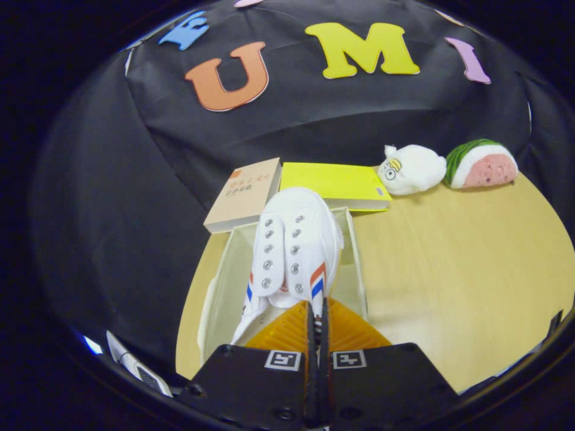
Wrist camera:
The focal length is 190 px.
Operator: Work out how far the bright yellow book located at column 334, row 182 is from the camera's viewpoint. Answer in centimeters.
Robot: 44.7 cm.
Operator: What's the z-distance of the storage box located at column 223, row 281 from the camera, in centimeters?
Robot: 24.9 cm.
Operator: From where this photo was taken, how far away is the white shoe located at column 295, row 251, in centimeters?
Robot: 15.4 cm.
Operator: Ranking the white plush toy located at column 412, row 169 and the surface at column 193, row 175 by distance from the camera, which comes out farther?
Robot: The surface at column 193, row 175.
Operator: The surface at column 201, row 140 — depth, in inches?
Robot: 25.7 in.
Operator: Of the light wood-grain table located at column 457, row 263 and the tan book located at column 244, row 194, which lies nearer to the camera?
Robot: The light wood-grain table.
